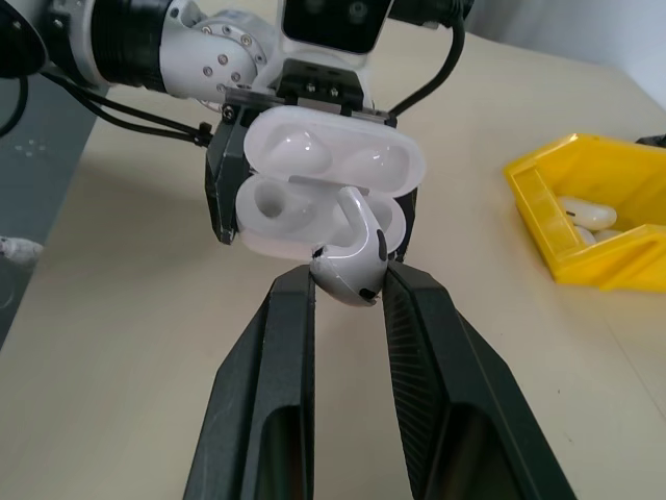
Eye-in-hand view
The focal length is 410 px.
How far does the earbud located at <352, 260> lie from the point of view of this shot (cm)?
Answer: about 9.4 cm
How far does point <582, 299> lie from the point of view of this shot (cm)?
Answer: about 33.2 cm
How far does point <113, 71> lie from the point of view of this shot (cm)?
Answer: about 24.2 cm
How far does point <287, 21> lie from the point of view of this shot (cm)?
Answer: about 17.2 cm
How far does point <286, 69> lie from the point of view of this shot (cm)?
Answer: about 17.7 cm
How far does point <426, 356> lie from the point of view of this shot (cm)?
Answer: about 6.5 cm
